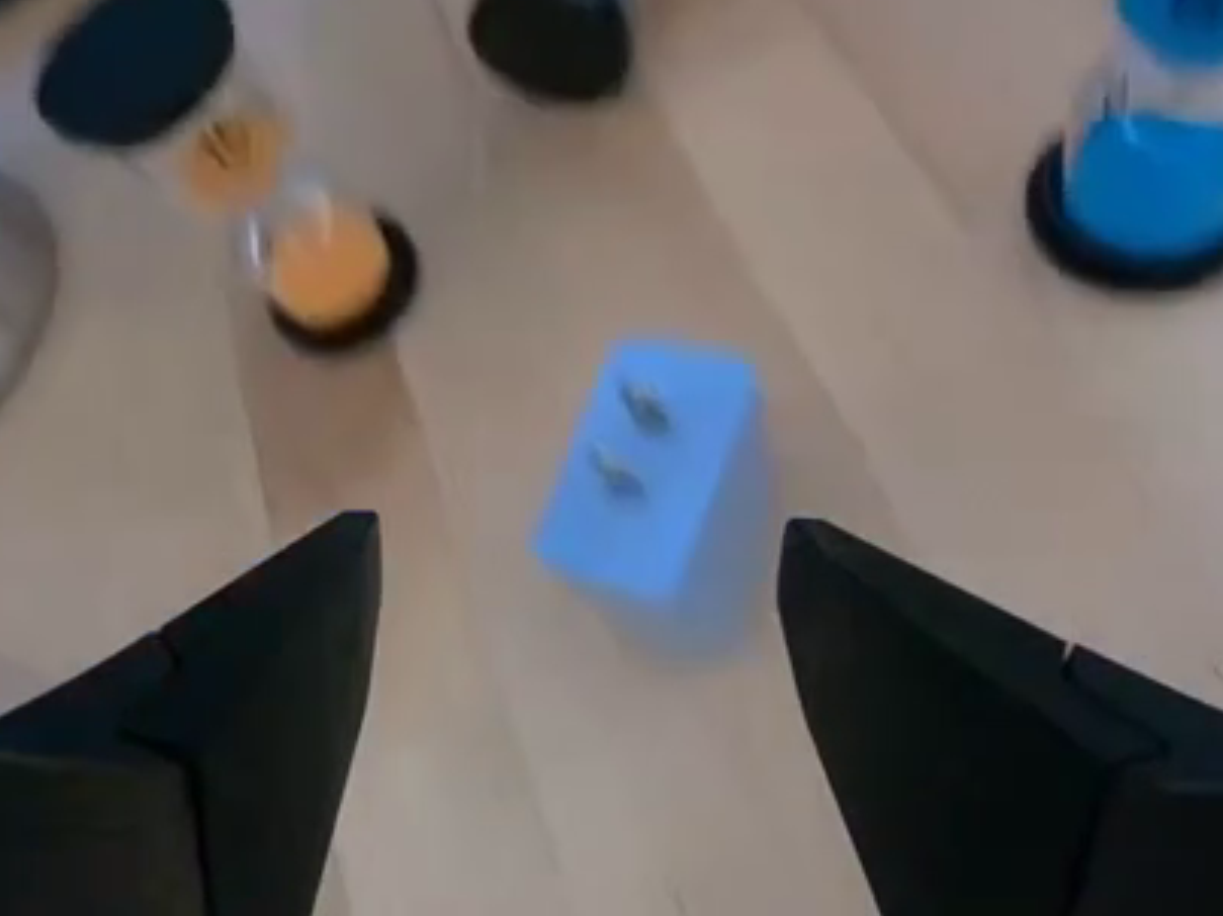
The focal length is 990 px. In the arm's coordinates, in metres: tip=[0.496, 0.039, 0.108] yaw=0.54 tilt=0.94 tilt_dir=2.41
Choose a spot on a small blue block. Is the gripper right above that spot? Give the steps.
Small blue block: at (653, 532)
Where the gripper would land: (740, 740)
Offset right in the picture ≈ -0.002 m
Offset up in the picture ≈ 0.024 m
Picture right, in the arm's axes = (cos(yaw), sin(yaw)) = (cos(0.54), sin(0.54)) = (0.858, 0.514)
Picture up, in the arm's axes = (-sin(yaw), cos(yaw)) = (-0.514, 0.858)
Move = offset right × picture right + offset up × picture up = -0.002 × (0.858, 0.514) + 0.024 × (-0.514, 0.858) = (-0.014, 0.020) m
Target = tip + move = (0.496, 0.039) + (-0.014, 0.020) = (0.482, 0.059) m
Distance to move = √((-0.014)² + 0.020²) = 0.024 m
Lined up (within 0.02 m)? 0.024 ≥ 0.02, so no
